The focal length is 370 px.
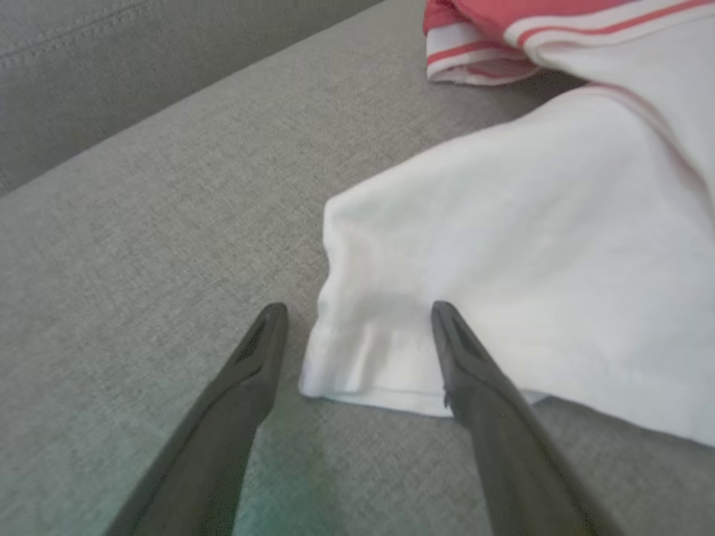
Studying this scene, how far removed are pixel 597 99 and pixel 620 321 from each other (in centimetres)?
6.9

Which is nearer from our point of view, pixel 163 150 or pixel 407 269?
pixel 407 269

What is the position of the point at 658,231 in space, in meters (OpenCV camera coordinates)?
(0.089, -0.011, 0.105)

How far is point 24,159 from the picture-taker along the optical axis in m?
0.269

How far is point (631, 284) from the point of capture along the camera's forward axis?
105 millimetres

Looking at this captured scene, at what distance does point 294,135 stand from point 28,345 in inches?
4.67

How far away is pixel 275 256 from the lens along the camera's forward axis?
126mm

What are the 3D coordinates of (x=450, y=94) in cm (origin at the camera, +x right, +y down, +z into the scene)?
(4.3, -7.9, 16.8)

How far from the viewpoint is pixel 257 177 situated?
0.142 meters

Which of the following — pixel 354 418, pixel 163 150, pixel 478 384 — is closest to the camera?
pixel 478 384

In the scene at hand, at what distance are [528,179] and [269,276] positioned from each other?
0.282 ft

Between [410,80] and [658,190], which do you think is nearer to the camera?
[658,190]

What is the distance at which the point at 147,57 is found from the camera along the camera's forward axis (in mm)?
283

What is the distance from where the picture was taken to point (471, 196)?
0.111 meters

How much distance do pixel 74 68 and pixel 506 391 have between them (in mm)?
338

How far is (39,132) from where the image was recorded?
26.1 centimetres

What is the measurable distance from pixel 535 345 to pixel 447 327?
0.097ft

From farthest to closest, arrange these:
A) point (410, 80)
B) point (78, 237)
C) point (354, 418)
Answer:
point (410, 80), point (78, 237), point (354, 418)

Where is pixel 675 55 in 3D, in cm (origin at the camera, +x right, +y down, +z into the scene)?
(10.1, -6.8, 11.3)

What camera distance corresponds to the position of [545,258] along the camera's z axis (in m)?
0.111

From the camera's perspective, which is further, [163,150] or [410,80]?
[410,80]

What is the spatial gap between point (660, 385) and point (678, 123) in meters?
0.076

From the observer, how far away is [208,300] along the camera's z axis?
0.117 meters
